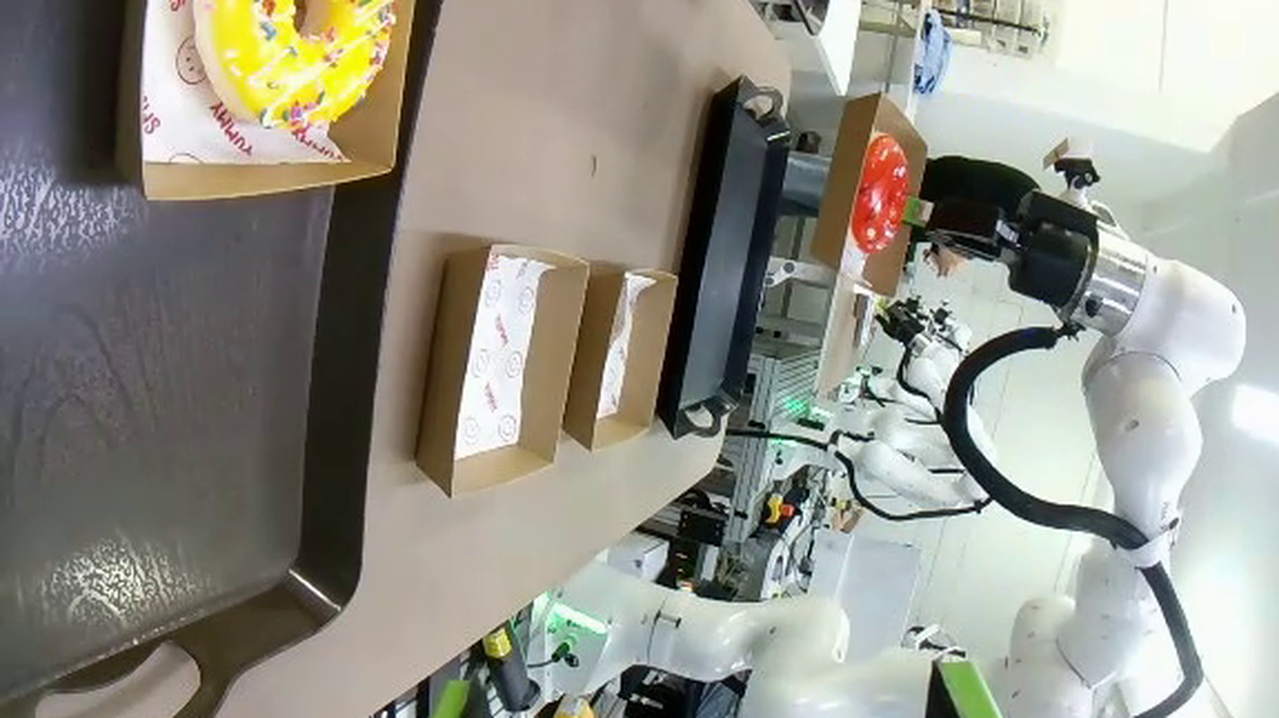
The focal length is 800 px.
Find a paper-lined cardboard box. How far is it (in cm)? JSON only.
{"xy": [646, 307], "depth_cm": 72.7}
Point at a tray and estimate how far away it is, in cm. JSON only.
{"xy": [190, 345], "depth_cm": 26.4}
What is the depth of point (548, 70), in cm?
47.1
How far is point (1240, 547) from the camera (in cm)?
275.2
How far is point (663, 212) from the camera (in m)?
0.726
